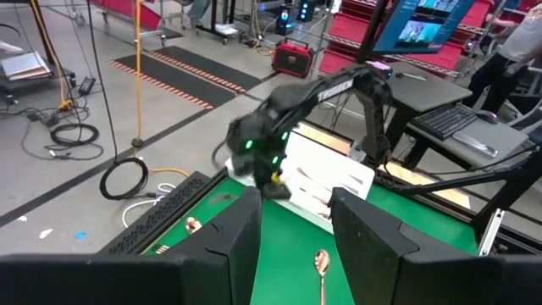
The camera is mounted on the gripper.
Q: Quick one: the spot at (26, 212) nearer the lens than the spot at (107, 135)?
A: yes
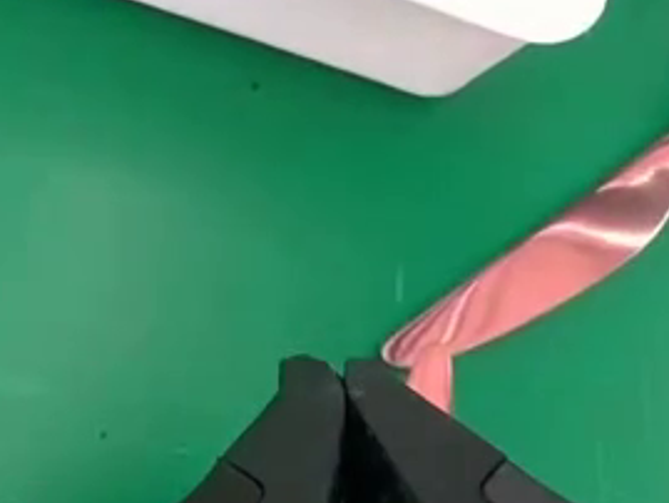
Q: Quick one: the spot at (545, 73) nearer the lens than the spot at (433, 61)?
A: no
